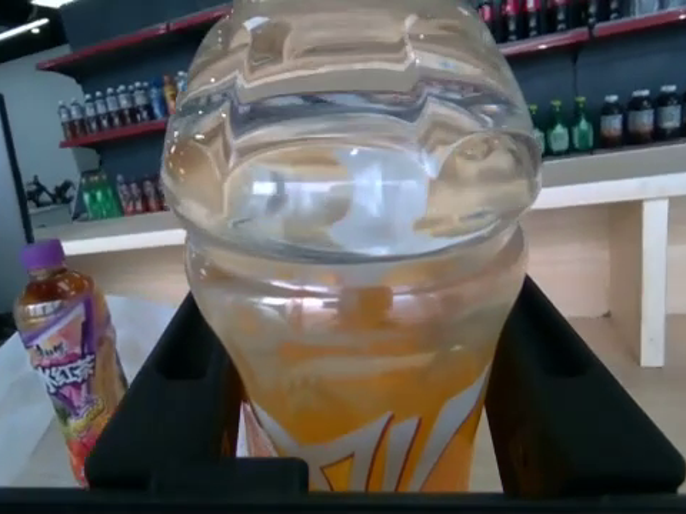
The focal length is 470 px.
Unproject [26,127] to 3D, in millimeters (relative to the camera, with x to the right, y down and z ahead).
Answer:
(-2493, -1020, 3536)

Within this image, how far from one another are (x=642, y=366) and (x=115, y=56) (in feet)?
7.19

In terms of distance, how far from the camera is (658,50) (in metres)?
1.68

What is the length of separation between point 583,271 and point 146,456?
0.55 meters

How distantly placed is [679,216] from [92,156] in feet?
7.80

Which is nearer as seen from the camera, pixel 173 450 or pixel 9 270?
pixel 173 450

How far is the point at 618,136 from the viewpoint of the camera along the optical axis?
5.472 feet

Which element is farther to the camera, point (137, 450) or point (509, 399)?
point (509, 399)

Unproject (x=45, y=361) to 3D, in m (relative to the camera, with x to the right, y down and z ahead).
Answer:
(-0.227, 0.080, 0.344)

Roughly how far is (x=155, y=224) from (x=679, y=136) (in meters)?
1.74

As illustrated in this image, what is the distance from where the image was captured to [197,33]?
5.997ft

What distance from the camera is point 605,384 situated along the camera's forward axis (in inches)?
3.04

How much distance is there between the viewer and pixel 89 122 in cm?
190.6

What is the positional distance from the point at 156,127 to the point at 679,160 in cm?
189.8

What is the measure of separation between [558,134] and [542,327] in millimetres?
1821

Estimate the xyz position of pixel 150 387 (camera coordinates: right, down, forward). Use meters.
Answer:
(-0.032, 0.022, 0.076)

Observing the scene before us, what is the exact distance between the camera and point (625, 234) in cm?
44.5

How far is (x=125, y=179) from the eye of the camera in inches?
82.44

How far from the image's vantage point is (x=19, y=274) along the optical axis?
0.60 m

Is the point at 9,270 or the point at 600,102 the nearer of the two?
the point at 9,270

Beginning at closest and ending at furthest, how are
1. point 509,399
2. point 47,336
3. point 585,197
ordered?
point 509,399, point 47,336, point 585,197

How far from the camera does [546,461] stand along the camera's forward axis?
7.0cm

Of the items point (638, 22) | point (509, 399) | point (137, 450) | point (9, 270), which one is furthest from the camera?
point (638, 22)
